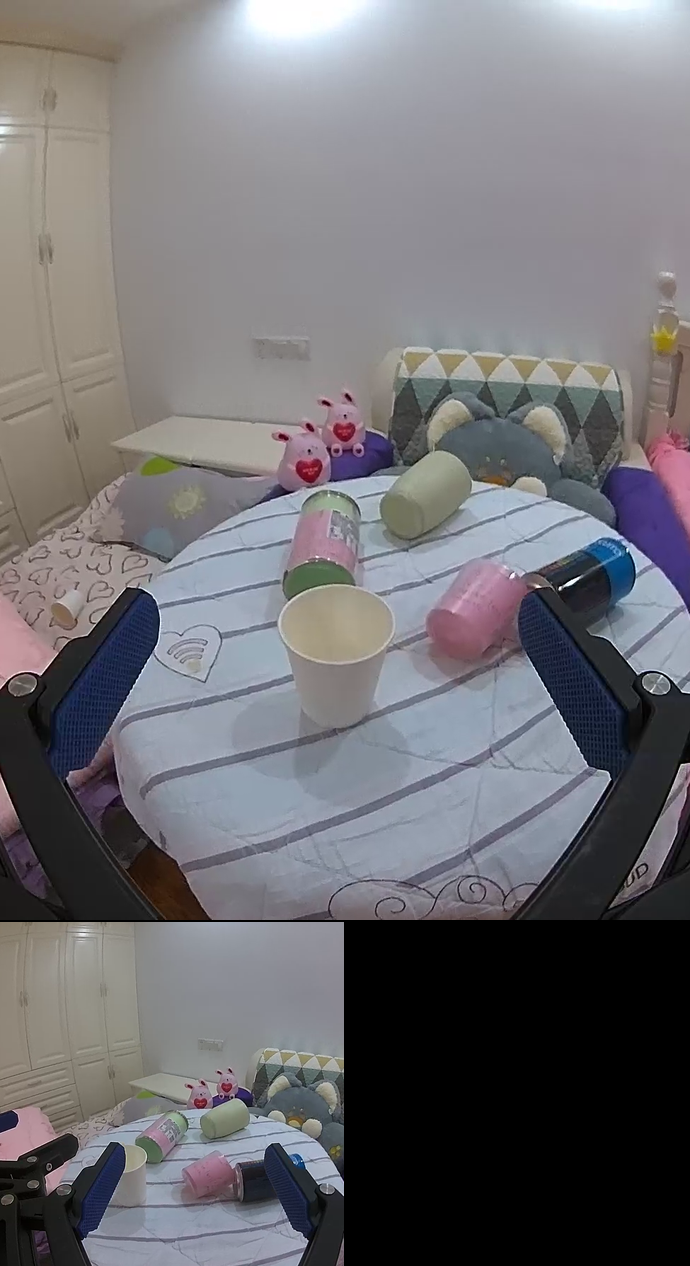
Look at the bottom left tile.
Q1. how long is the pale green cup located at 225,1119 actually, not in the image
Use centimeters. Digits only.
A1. 12.1

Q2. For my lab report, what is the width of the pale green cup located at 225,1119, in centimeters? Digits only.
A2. 7.5

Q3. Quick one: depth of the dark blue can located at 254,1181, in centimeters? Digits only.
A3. 29.0

